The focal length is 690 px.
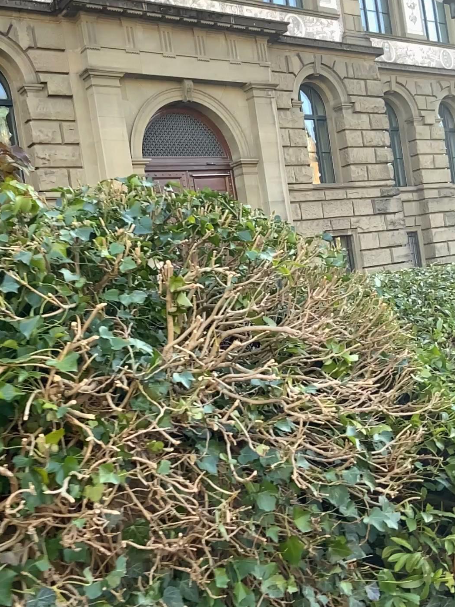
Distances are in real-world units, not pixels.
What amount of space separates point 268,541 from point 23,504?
672 mm

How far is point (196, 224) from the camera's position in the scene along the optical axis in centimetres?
242

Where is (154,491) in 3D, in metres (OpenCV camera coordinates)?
(-0.19, 0.49, 1.82)

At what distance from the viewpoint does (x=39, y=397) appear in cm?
180

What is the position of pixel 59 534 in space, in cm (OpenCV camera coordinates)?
(-40, 55, 167)

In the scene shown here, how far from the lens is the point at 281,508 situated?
1.97 meters

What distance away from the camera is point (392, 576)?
2251 mm

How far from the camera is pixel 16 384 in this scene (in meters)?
1.77

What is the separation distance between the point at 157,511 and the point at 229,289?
724mm

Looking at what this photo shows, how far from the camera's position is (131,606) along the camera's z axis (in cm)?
171

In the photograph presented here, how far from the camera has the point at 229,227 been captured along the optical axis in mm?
2514

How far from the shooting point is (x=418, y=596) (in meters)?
2.23

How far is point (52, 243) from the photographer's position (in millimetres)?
2049

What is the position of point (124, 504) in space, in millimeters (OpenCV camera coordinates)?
(-260, 509, 1760)
